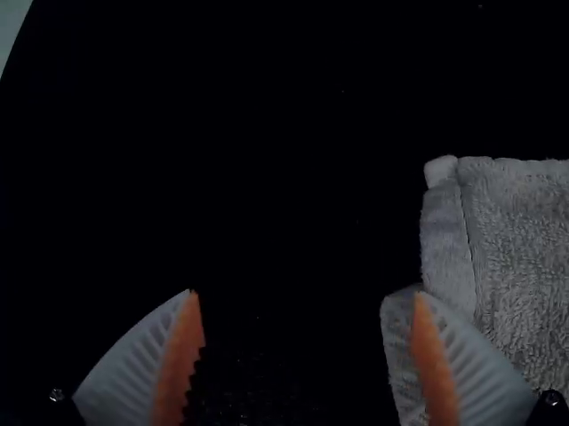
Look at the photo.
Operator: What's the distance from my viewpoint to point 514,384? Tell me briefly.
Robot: Maybe 0.110 meters.
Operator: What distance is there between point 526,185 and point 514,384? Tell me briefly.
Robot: About 0.075 meters apart.
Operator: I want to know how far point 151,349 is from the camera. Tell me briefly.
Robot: Close to 0.122 meters.
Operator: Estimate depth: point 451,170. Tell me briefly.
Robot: Roughly 0.166 meters from the viewpoint.
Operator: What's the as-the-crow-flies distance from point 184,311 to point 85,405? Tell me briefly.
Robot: I'd say 0.046 meters.
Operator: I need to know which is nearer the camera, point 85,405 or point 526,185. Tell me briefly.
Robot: point 85,405
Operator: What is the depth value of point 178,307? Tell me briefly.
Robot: It's about 0.137 meters away.
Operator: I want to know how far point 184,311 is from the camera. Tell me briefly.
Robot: Point 184,311 sits about 0.138 meters away.
